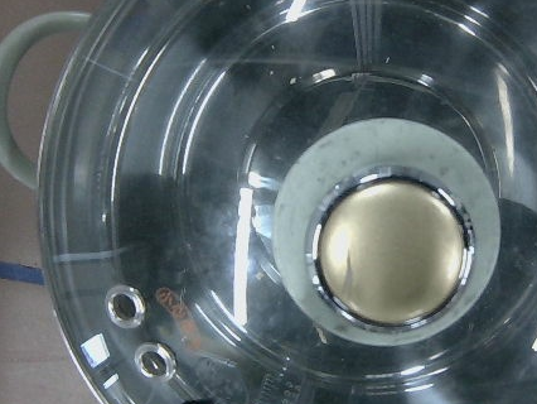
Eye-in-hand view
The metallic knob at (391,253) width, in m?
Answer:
~0.038 meters.
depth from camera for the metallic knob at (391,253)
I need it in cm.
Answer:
~15.0 centimeters.
